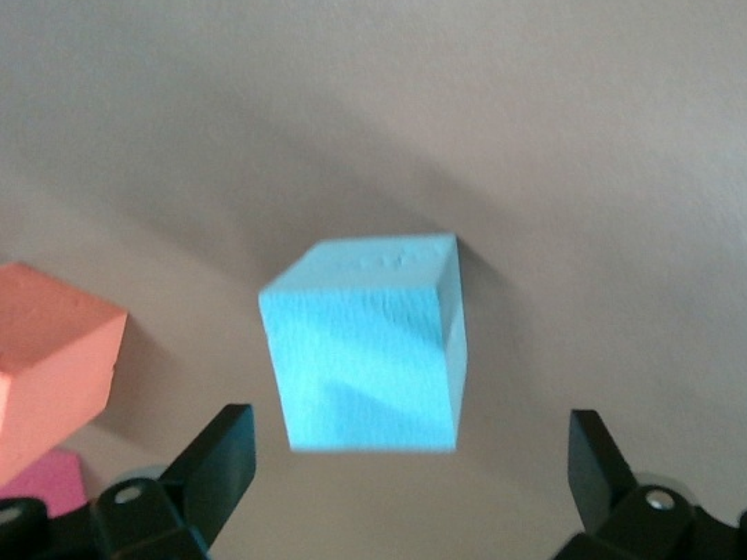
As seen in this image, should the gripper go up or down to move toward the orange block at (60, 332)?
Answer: up
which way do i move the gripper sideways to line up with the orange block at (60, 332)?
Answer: left
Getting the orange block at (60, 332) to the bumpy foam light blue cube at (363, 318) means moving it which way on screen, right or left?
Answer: right
